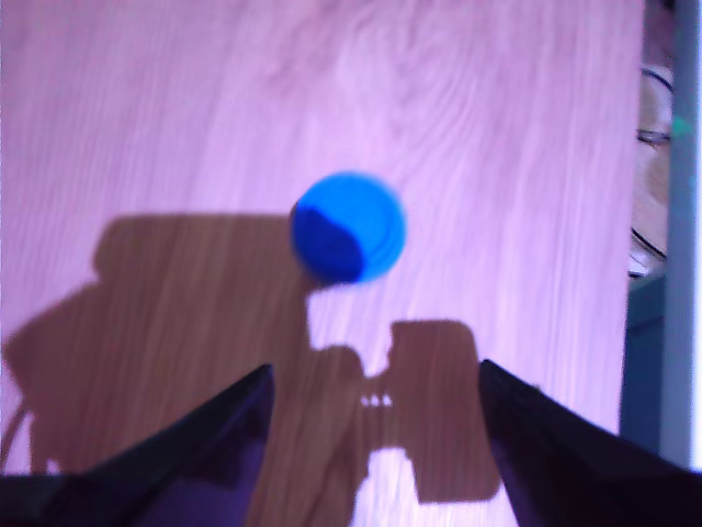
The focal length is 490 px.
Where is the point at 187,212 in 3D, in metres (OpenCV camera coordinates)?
(-0.066, -0.022, 0.196)

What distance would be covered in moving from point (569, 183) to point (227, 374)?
0.154 metres

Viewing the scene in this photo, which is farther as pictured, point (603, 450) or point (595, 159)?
point (595, 159)

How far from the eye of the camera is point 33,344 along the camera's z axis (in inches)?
7.24

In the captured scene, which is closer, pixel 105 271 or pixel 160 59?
pixel 105 271

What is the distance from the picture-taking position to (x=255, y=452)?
112 mm

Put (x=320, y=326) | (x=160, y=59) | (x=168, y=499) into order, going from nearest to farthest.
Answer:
(x=168, y=499) → (x=320, y=326) → (x=160, y=59)

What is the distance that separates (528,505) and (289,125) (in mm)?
163

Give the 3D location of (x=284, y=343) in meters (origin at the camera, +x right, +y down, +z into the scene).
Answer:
(-0.026, 0.028, 0.185)

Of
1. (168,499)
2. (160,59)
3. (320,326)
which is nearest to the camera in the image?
(168,499)

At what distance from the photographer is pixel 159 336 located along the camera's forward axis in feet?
0.608

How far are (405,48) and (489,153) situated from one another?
0.059 metres

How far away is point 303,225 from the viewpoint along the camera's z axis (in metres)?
0.154

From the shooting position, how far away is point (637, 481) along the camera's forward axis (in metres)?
0.064

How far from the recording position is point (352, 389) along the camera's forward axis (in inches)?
7.16

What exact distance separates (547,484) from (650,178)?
0.167 metres

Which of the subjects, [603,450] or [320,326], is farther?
[320,326]

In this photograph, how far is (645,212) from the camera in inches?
8.06

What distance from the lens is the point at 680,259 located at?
0.201 metres

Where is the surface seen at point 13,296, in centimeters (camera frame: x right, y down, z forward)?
(-12.8, 1.1, 18.7)

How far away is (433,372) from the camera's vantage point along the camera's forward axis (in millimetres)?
184

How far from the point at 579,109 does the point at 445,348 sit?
0.116 m

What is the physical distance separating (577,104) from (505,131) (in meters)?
0.033
